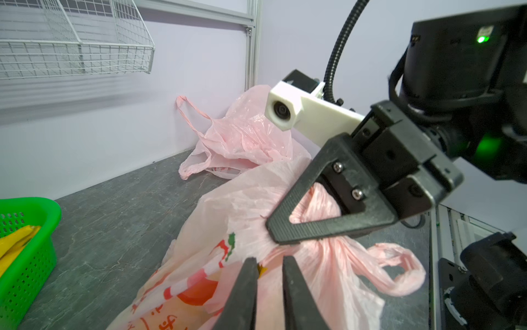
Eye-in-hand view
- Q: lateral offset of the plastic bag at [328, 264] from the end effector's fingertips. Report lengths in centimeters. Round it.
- right: 3 cm
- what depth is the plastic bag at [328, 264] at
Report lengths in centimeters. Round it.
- about 10 cm
